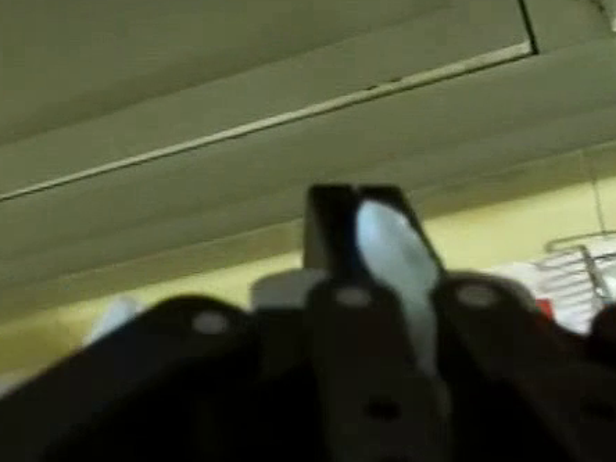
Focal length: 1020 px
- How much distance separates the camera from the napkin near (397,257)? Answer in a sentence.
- The camera is separated from the napkin near (397,257) by 14.4 centimetres.
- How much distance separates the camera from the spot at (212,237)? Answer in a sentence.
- The camera is separated from the spot at (212,237) by 56.8 centimetres.
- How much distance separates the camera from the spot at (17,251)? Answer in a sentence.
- The camera is separated from the spot at (17,251) by 60.8 centimetres.
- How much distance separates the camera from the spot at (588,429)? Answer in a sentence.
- The camera is separated from the spot at (588,429) by 10.0 centimetres.
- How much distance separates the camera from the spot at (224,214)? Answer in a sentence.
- The camera is separated from the spot at (224,214) by 57.6 centimetres.
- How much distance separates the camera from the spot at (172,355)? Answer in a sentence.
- The camera is separated from the spot at (172,355) by 11.2 centimetres.
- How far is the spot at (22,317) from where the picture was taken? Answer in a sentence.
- The spot at (22,317) lies at roughly 57.5 centimetres from the camera.
